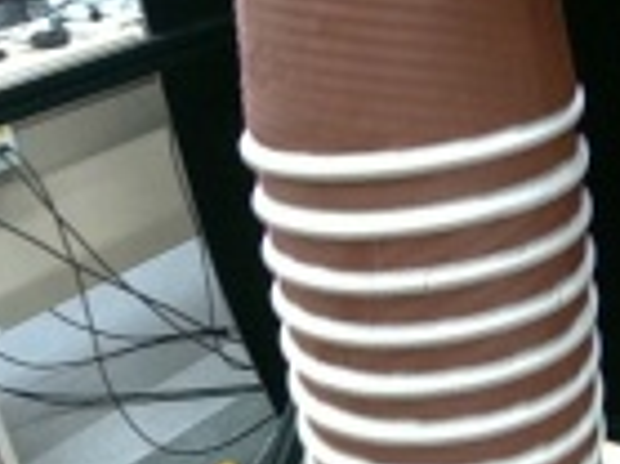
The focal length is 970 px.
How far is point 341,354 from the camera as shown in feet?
0.79

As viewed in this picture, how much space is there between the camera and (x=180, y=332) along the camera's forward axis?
219.8 centimetres

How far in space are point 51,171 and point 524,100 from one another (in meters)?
1.54

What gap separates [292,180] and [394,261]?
3.1cm

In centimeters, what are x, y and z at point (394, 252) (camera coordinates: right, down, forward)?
(2.0, 0.5, 22.6)

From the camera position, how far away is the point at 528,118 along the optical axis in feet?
0.72

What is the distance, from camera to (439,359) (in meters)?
0.23

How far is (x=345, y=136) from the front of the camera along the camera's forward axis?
219mm

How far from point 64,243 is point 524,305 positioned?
5.064ft

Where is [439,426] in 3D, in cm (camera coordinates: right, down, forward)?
(3.2, 4.8, 23.8)

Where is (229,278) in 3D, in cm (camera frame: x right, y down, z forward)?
(-12.7, 7.6, 155.6)

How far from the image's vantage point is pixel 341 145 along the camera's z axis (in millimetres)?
220

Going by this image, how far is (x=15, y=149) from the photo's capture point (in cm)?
159.9

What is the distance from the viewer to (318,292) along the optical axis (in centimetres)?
23.9

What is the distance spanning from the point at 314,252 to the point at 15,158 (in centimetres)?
145.4

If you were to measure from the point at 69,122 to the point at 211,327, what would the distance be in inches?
20.77

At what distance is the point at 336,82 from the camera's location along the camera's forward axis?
217mm
